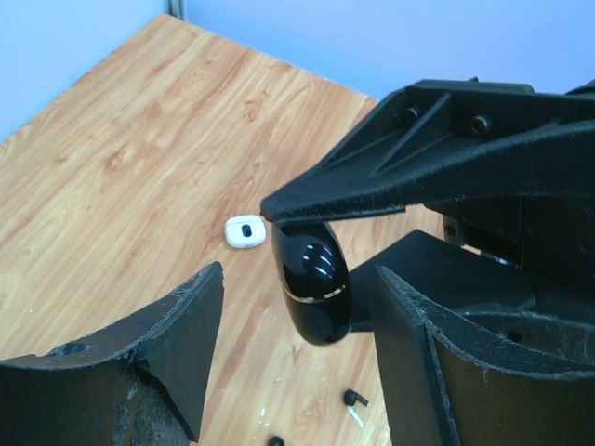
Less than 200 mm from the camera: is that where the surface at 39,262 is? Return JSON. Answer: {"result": false}
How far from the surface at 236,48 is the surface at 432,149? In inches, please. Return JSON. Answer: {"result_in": 28.6}
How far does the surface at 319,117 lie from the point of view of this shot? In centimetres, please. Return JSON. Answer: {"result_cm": 71.2}
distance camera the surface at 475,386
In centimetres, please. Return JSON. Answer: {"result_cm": 6.2}
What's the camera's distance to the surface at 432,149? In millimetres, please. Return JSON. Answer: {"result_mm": 142}
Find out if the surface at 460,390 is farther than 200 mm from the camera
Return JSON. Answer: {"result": false}
